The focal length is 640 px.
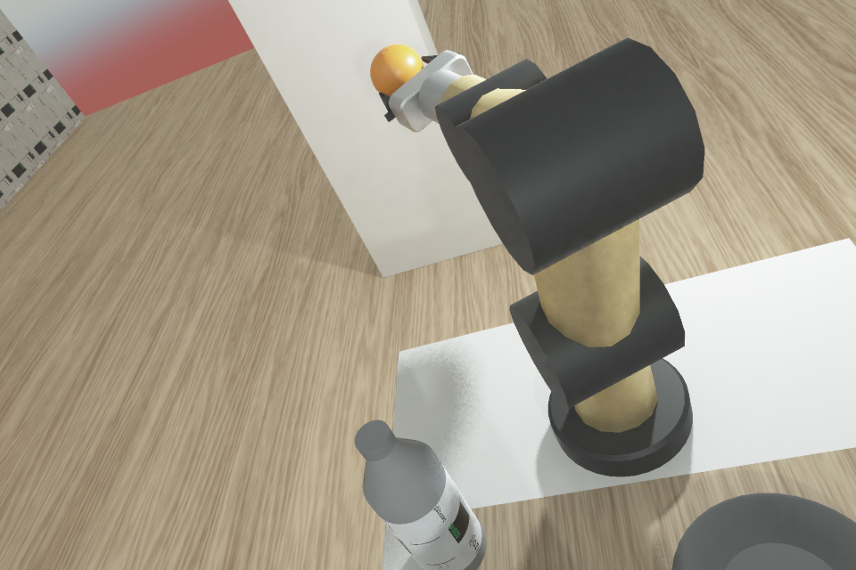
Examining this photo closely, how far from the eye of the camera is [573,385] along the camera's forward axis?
20.81 inches

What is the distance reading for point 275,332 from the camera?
6.756 ft

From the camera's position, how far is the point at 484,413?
2.387ft

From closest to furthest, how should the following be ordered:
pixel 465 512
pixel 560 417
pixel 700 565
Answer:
1. pixel 700 565
2. pixel 465 512
3. pixel 560 417

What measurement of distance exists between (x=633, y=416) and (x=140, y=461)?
5.424 ft

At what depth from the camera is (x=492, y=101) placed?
1.929ft

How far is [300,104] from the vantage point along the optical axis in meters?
1.674

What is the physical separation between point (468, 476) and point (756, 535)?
0.271 metres

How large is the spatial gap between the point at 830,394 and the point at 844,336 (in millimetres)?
74

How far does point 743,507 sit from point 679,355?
188 millimetres

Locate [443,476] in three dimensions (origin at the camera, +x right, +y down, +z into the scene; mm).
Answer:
(13, 161, 542)

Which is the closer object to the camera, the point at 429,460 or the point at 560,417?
the point at 429,460

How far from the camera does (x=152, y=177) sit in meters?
3.532

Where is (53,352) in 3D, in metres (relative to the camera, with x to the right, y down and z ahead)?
(-1.453, 0.262, 2.504)

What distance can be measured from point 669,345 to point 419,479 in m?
0.235

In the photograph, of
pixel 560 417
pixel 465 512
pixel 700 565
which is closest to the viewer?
pixel 700 565

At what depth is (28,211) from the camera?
3901mm

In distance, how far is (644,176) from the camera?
0.362 m

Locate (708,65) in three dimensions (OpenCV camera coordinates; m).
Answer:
(0.989, -0.775, 2.273)

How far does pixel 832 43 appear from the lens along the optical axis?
2095mm

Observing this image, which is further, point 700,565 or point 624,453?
point 624,453

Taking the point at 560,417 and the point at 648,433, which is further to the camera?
the point at 560,417

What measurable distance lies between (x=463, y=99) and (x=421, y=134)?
3.410ft
